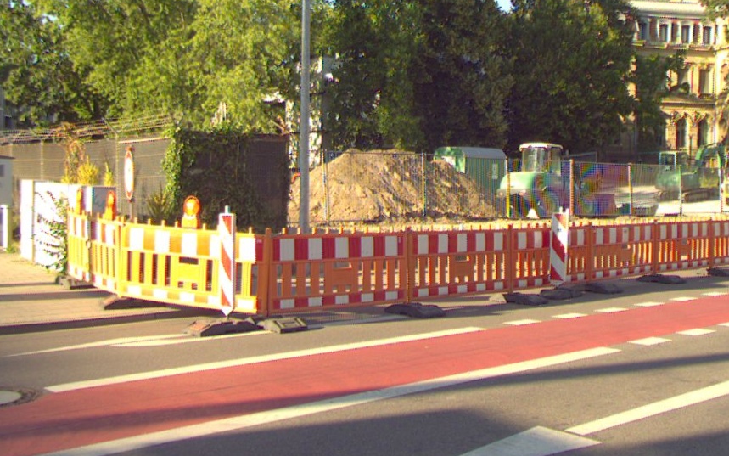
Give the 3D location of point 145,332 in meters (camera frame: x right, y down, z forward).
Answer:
(-2.39, 1.09, 9.17)

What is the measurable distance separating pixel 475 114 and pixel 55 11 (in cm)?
2473

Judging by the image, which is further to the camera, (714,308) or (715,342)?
(714,308)

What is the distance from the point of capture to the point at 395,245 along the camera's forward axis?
36.4ft

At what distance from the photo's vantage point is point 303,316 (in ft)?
34.3

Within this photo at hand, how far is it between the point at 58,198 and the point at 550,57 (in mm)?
42898

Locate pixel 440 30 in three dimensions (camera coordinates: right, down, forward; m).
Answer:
(4.59, -11.62, 51.36)

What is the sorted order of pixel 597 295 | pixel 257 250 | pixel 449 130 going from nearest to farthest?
pixel 257 250
pixel 597 295
pixel 449 130

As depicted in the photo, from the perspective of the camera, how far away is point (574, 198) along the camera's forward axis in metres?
28.8

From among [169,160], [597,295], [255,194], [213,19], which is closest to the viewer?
[597,295]

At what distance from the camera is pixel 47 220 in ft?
42.7

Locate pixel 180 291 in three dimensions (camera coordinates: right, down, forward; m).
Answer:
(-2.27, 0.75, 10.33)

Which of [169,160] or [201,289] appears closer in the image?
[201,289]

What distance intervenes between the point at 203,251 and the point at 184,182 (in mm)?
5607

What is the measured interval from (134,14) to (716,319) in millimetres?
37186

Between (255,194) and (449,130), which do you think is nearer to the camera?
(255,194)

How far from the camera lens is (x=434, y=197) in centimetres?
2537

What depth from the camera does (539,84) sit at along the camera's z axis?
52.1 metres

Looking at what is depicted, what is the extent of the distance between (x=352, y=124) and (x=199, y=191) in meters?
33.5

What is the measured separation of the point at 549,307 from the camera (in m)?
11.5

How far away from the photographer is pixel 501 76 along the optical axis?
50.1m

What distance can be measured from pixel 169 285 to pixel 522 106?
140 ft

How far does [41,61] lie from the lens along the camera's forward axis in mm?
48943
